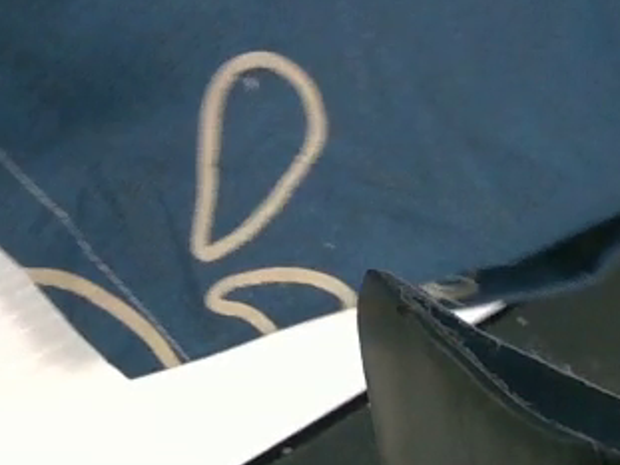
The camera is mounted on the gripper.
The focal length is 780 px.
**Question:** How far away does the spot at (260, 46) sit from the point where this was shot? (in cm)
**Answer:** 21.8 cm

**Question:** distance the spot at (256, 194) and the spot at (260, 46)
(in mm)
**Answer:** 45 mm

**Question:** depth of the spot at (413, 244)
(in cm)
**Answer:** 27.6 cm

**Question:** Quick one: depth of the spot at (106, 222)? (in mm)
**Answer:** 214 mm

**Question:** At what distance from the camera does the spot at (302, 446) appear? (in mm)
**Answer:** 312 mm

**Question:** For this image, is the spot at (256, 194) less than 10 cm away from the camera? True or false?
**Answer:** false

